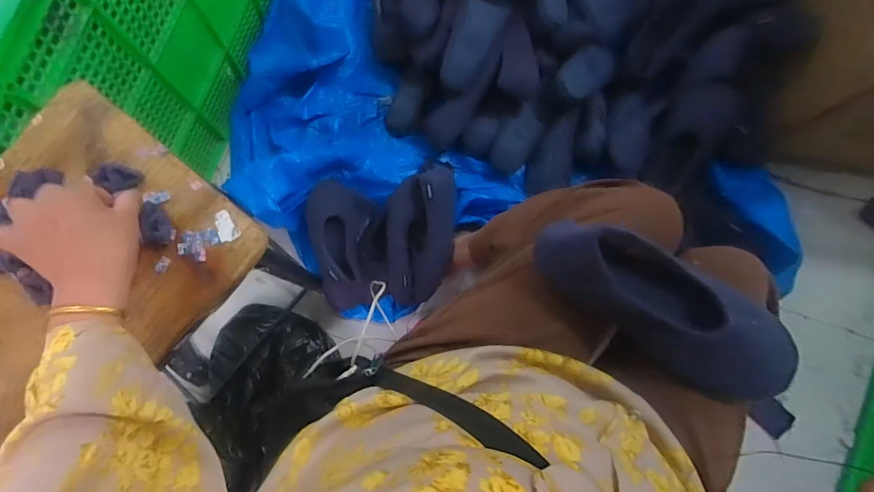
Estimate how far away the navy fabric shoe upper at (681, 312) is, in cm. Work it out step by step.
Edges: (537, 237), (789, 385)
Physical size ≈ 27.7 cm
Size in pixels = √((789 - 537)² + (385 - 237)²) = 292 px
Focal length ≈ 440 px
Depth = focal length × physical size / size in pixels = 440 × 27.7 / 292 = 41.7 cm
